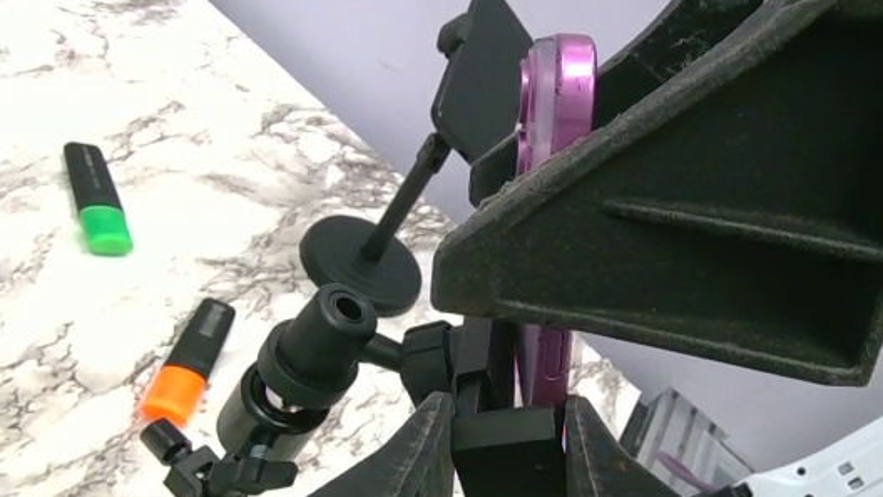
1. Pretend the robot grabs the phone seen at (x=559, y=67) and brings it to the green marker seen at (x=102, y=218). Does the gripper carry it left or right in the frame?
left
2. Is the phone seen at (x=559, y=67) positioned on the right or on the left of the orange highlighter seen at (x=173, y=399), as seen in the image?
right
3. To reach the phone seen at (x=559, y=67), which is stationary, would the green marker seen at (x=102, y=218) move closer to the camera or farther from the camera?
closer
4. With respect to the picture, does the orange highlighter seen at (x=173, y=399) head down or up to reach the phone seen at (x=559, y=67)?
up
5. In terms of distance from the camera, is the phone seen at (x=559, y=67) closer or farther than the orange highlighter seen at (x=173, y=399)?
closer
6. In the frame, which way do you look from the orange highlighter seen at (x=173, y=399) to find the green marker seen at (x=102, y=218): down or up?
up
